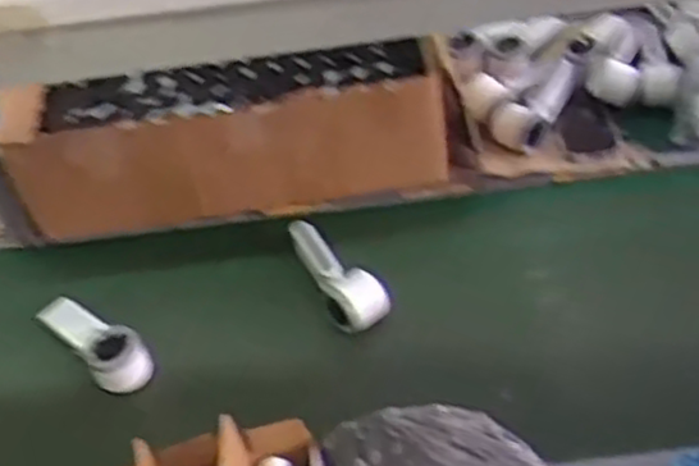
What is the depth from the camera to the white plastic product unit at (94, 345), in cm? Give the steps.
Edge pixels: (60, 296), (143, 388)
Actual size parallel to the image plane: about 14.6 cm
Size in the image = sqrt((143 - 60)^2 + (388 - 296)^2) = 124 px
Focal length: about 880 px
Distance from the camera = focal length * actual size / size in the image = 880 * 14.6 / 124 = 103.6 cm
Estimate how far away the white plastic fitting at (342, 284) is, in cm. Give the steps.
Edge pixels: (303, 220), (365, 330)
Actual size parallel to the image plane: about 15.4 cm
Size in the image = sqrt((365 - 303)^2 + (330 - 220)^2) = 126 px
Distance from the camera = focal length * actual size / size in the image = 880 * 15.4 / 126 = 107.6 cm
